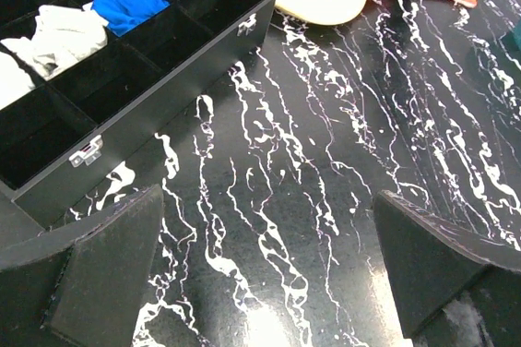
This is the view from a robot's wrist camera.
[request] Poking the cloth seen at (128, 2) so it moves toward the image's vertical centre line: right or left side?
[reply] left
[request] Pulling the black box seen at (48, 147) toward the side edge of the photo it's farthest from: left or right?
[reply] right
